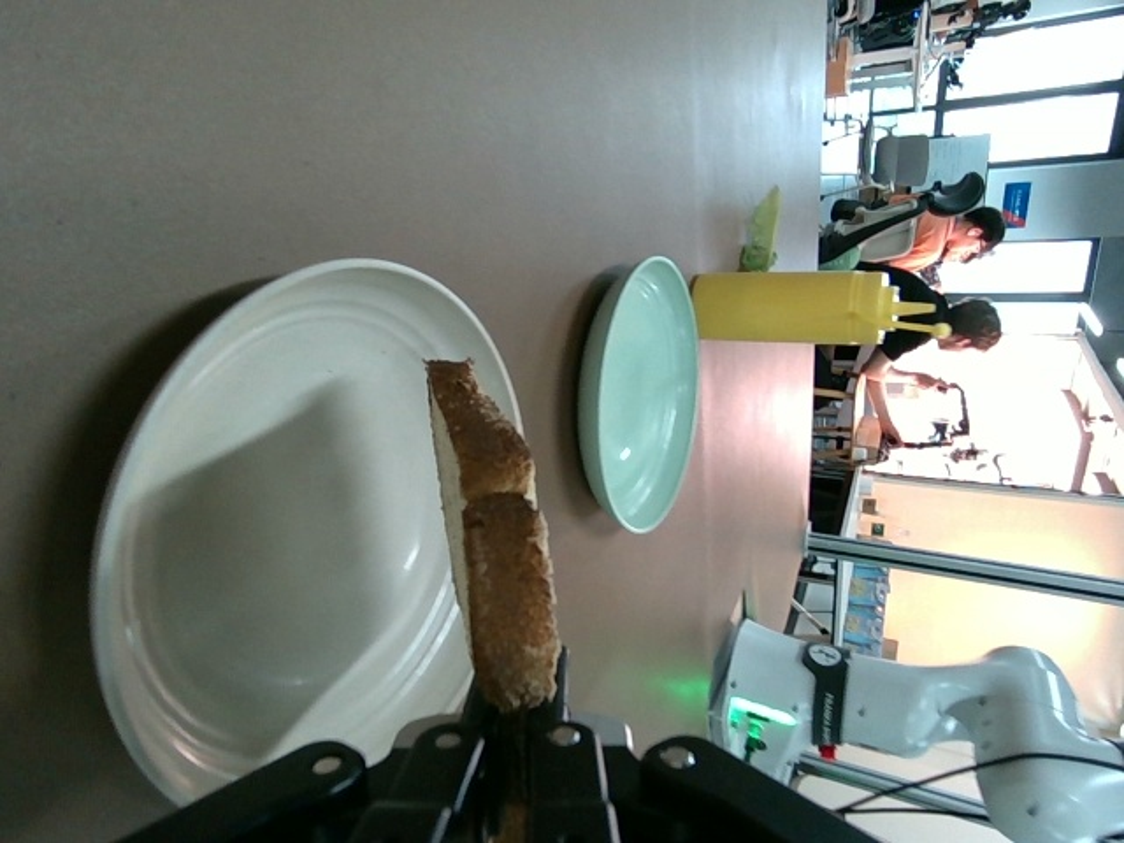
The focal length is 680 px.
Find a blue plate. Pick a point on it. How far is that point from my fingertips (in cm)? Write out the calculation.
Where the fingertips would meet: pixel (524, 686), depth ≈ 16.4 cm
Blue plate: pixel (638, 390), depth ≈ 53.3 cm
Forward = object depth − fingertip depth = 53.3 − 16.4 = 36.9 cm
Right of the fingertips ≈ 6.6 cm
Down from the fingertips ≈ -9.2 cm
Total distance = √(forward² + right² + down²) = √(36.9² + 6.6² + (-9.2)²) = 38.6 cm
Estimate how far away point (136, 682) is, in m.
0.189
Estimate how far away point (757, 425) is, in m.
0.980
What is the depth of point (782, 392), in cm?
114.4
